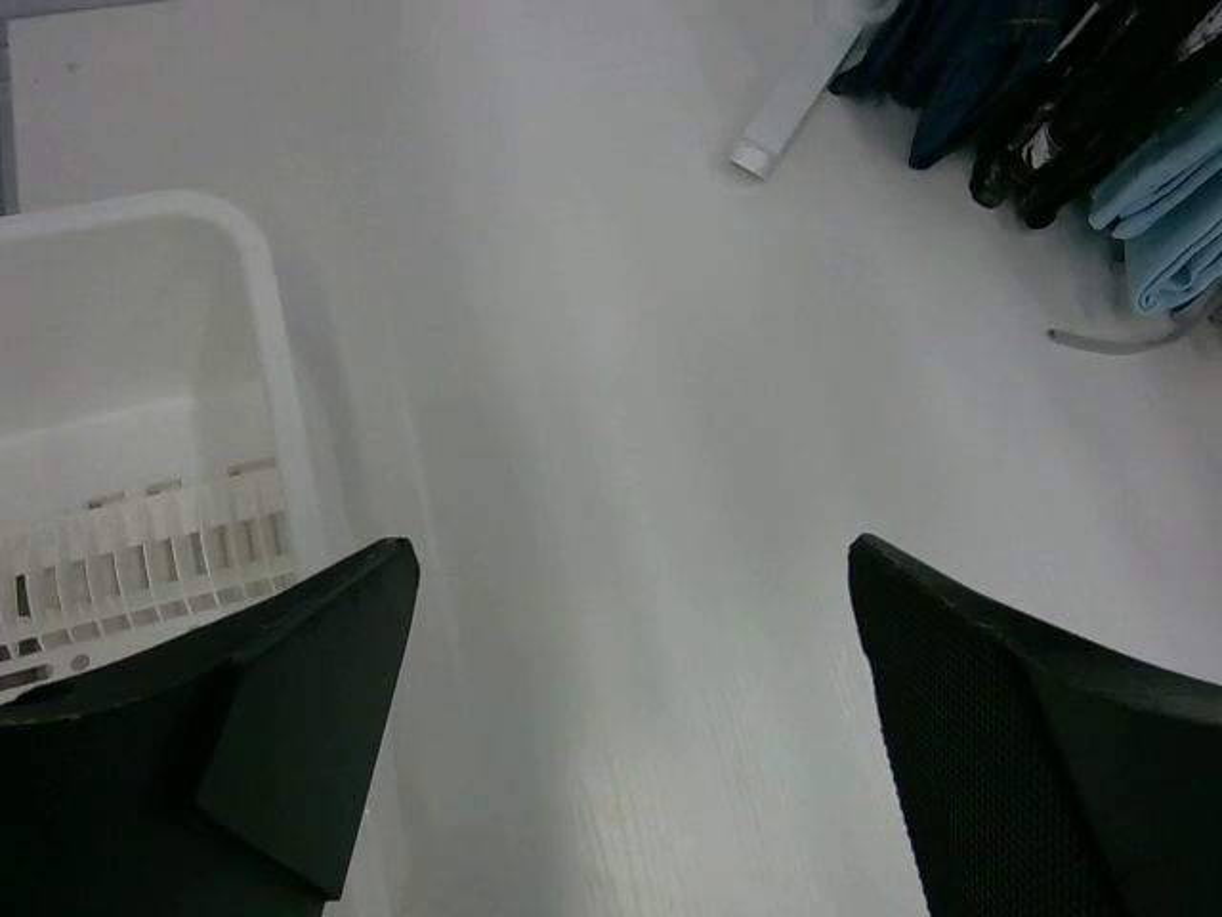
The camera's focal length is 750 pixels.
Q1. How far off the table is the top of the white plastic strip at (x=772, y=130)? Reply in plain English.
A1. Its top is 0.024 m up.

